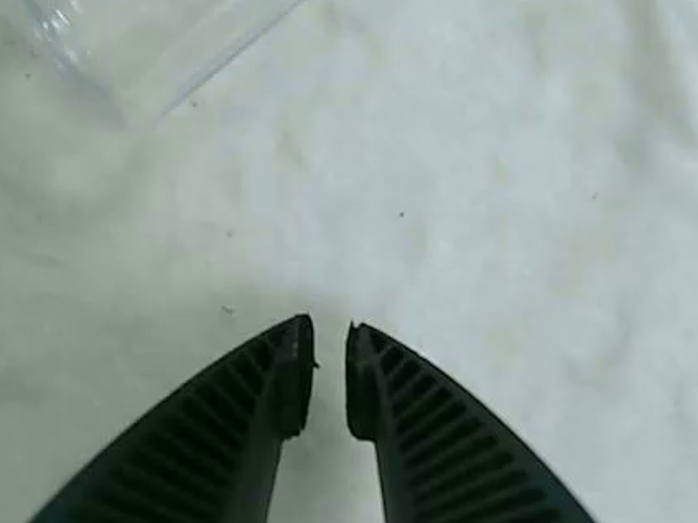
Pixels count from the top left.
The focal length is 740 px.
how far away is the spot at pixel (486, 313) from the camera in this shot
approx. 6.0 in
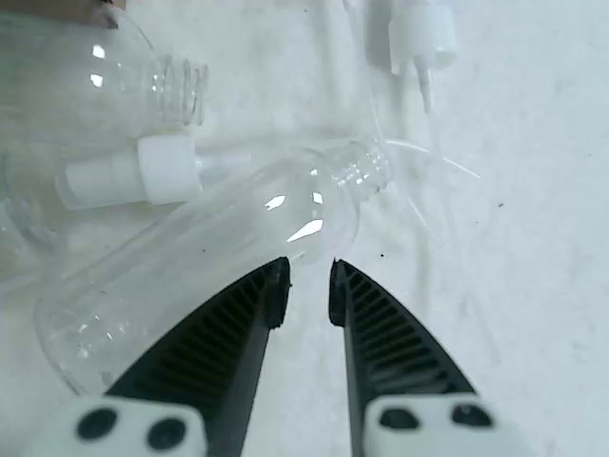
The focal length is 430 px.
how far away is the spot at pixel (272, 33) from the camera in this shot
approx. 6.6 in
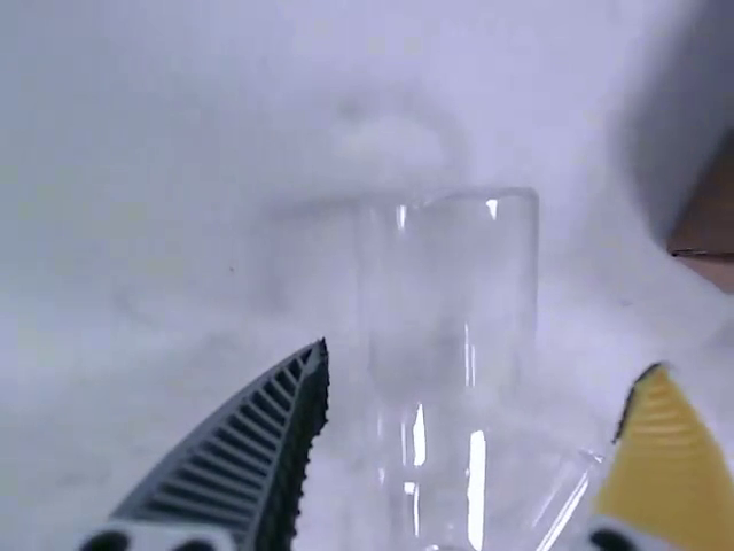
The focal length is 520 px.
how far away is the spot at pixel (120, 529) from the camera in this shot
approx. 2.9 in
